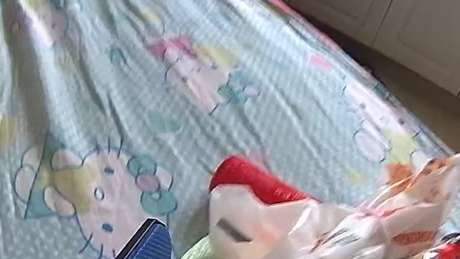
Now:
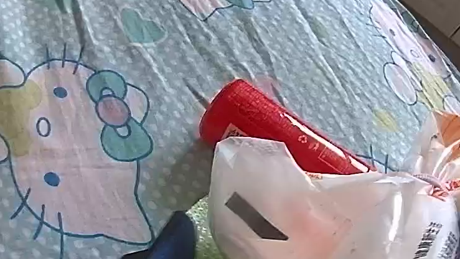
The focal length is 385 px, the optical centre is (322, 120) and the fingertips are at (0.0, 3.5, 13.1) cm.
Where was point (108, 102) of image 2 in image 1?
[144, 176]
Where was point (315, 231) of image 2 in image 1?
[267, 235]
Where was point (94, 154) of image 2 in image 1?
[137, 210]
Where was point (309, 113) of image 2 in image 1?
[292, 175]
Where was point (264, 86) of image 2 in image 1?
[256, 159]
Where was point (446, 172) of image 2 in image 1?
[385, 205]
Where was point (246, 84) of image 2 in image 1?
[239, 157]
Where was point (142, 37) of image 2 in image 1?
[164, 130]
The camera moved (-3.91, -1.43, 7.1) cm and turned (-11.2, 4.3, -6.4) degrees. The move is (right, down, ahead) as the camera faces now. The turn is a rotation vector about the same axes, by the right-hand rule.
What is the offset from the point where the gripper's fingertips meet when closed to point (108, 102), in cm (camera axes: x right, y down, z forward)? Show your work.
Match in image 1: (144, 176)
Lens distortion: too large to triangulate
Depth by eye ~ 16.5 cm
Right of the camera ~ -10.3 cm
Down from the camera ~ -0.9 cm
Offset = (right, down, depth) - fingertips = (-10.3, -0.9, 16.5) - (0.0, 3.5, 13.1) = (-10.3, -4.4, 3.4) cm
If I closed now, would that point be between the fingertips? no
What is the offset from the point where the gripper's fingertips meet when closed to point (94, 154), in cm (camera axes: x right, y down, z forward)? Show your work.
Match in image 1: (137, 210)
Lens distortion: too large to triangulate
Depth by eye ~ 14.8 cm
Right of the camera ~ -10.0 cm
Down from the camera ~ 1.5 cm
Offset = (right, down, depth) - fingertips = (-10.0, 1.5, 14.8) - (0.0, 3.5, 13.1) = (-10.0, -2.0, 1.7) cm
If I closed now, would that point be between the fingertips? no
